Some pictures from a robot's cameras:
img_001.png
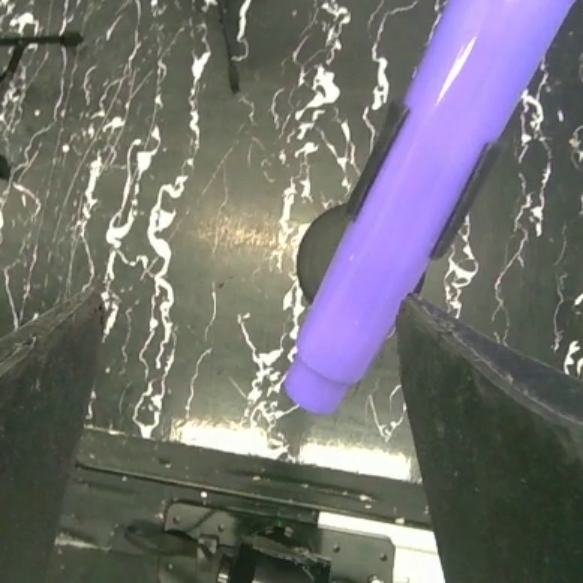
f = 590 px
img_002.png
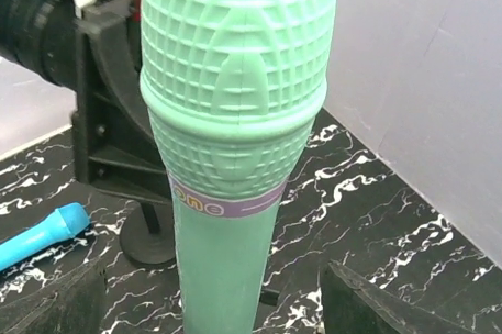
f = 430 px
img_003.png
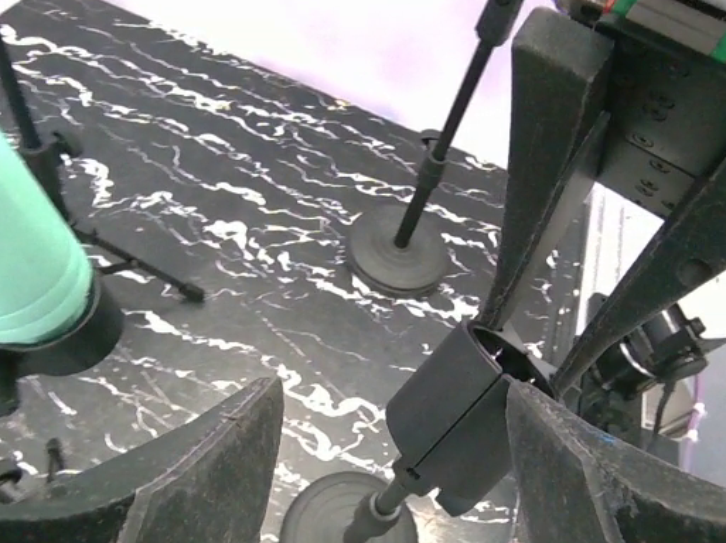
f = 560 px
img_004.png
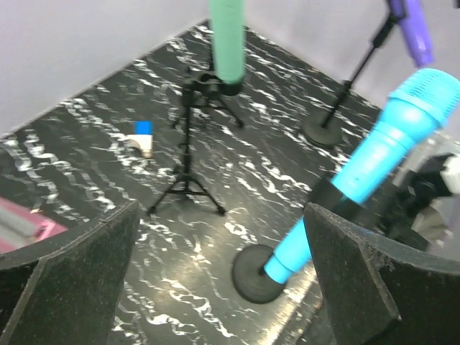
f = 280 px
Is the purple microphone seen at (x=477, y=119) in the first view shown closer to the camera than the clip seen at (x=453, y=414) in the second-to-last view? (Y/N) N
